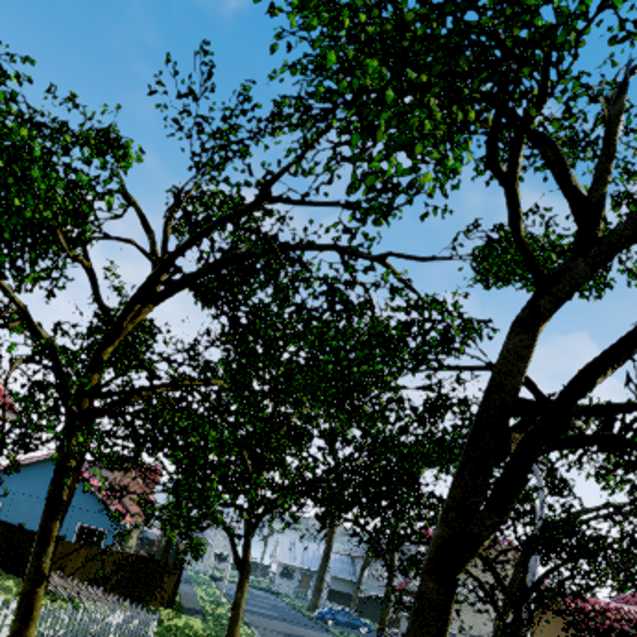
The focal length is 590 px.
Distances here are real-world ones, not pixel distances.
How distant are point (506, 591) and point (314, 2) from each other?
34.5 ft

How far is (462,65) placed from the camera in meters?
7.53

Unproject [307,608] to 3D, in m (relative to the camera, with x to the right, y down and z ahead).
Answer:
(-1.06, 26.42, 50.27)

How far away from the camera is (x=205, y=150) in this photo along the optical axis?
45.6 ft

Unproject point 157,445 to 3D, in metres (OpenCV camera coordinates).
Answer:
(-3.22, 2.57, 11.18)

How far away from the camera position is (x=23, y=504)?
114 ft

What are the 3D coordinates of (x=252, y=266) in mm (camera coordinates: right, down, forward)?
(-1992, -1319, 17072)

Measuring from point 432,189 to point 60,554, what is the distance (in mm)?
23856

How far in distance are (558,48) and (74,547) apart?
25445 mm

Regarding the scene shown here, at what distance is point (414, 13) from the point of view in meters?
7.01

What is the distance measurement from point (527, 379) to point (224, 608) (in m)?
33.9

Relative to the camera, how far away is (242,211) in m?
12.3

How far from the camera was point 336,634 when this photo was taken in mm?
38781

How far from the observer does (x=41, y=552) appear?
12313 mm

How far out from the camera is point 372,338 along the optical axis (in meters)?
10.5

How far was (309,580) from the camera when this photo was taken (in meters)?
73.3

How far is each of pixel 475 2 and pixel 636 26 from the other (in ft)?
5.23
